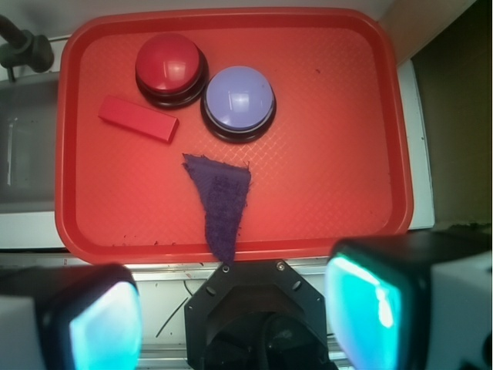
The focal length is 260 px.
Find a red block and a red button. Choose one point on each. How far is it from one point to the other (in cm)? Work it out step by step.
Red block: at (137, 119), depth ≈ 28.9 cm
Red button: at (170, 65), depth ≈ 27.4 cm
Difference across the image ≈ 7.0 cm
Depth difference = 28.9 − 27.4 = 1.5 cm
Distance = √(difference across the image² + depth difference²) = √(7.0² + 1.5²) = 7.2 cm
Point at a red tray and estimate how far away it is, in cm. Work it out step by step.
Pixel: (384, 116)
Edge pixels: (57, 140), (405, 129)
Size in pixels = √((405 − 57)² + (140 − 129)²) = 348 px
Real size ≈ 41.2 cm
Depth = focal length × real size ÷ size in pixels = 260 × 41.2 ÷ 348 = 30.8 cm
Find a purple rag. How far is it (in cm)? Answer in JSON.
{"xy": [219, 200], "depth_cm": 27.9}
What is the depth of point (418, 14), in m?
0.261
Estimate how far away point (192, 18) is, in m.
0.303
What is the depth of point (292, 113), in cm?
30.6
